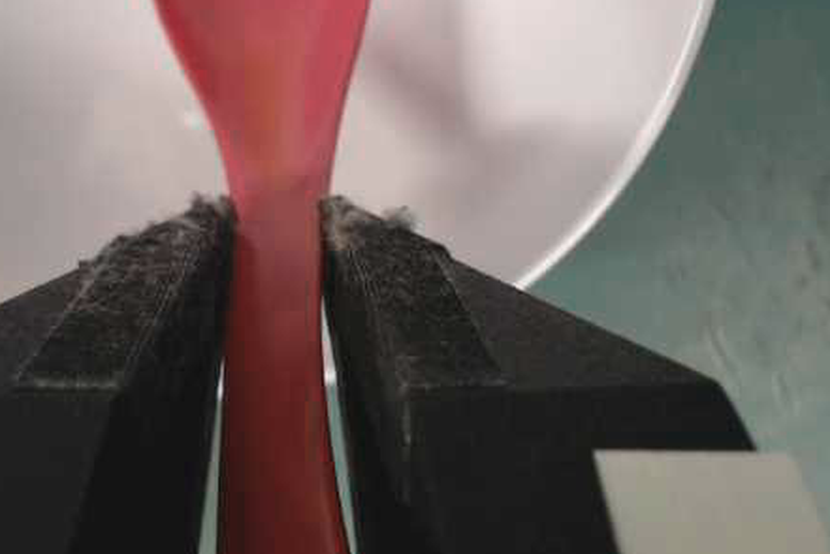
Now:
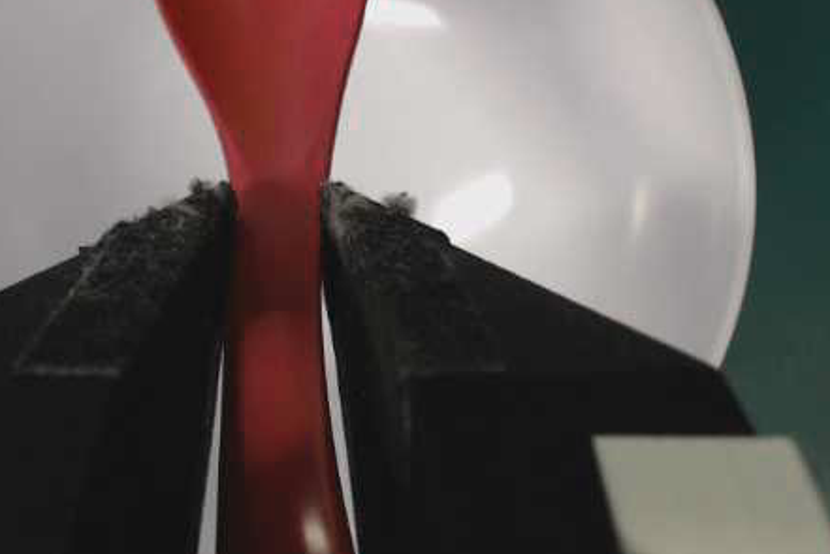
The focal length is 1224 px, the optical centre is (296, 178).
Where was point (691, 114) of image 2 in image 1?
out of view
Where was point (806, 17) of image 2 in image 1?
out of view
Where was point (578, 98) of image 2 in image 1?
out of view
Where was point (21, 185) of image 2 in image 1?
out of view
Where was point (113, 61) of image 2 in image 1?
out of view
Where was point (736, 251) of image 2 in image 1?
out of view
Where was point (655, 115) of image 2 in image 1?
out of view
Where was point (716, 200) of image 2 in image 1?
out of view
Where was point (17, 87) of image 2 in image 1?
out of view
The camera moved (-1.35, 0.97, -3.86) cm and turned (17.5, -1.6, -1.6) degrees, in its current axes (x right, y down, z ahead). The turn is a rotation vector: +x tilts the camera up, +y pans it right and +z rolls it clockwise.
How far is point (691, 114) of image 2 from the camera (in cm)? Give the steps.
Match in image 1: out of view, so can't triangulate
Depth ≈ 21.7 cm
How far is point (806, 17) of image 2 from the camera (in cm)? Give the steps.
Match in image 1: out of view, so can't triangulate
Depth ≈ 26.8 cm
